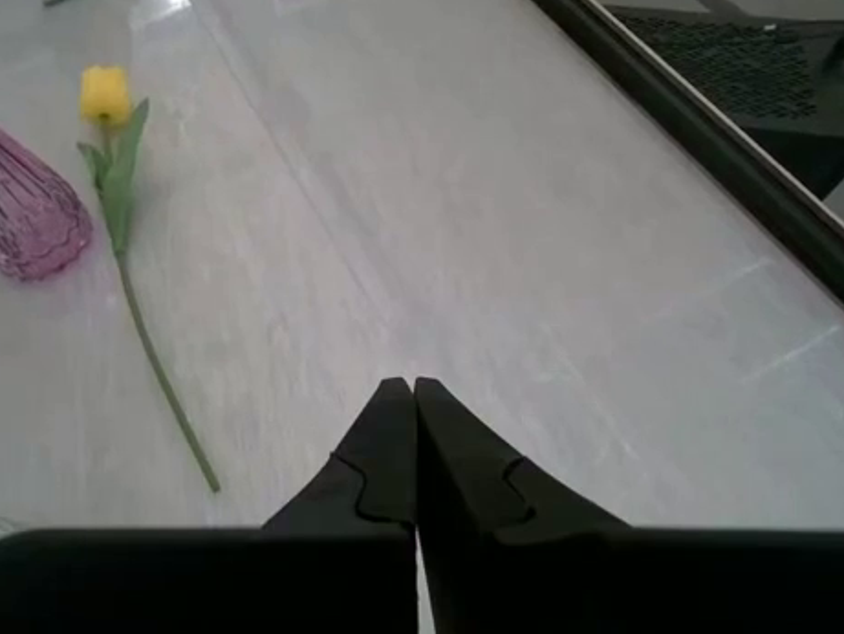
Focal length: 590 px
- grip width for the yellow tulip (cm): 3.4
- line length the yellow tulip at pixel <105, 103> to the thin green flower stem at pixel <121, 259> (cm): 12.8
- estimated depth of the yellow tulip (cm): 43.2
